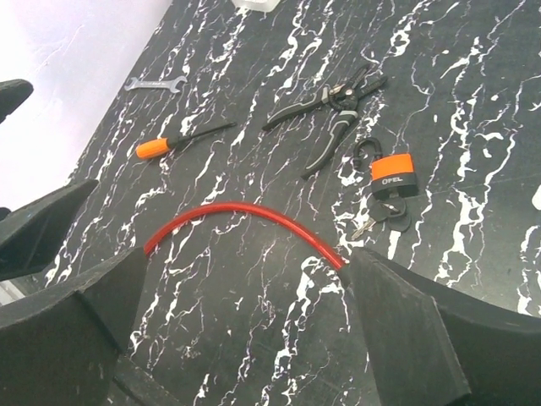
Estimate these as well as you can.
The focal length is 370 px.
Input: Is the surface at (450, 35) farther from the camera than the key at (392, 213), or is it the other way around?
Output: surface at (450, 35)
Input: What's the depth to the surface at (77, 92)? Report lengths in millimeters. Roughly is fine. Digits only.
Output: 765
Input: closer to camera: the surface at (451, 260) or the surface at (314, 237)?
Output: surface at (451, 260)
Input: Depth to the surface at (460, 185), please. Report lengths in millimeters. Roughly is fine. Digits only.
Output: 378
Input: please estimate depth for the surface at (310, 242)
Report lengths in millimeters. Roughly is fine. Digits only.
Output: 420
Input: Is the surface at (251, 367) at less than 700 millimeters from the camera? (Y/N)
Output: Y
Input: So how far is the key at (392, 213) from the surface at (314, 237)? Report lengths in millimeters. Roughly is fine. Digits only.
Output: 90
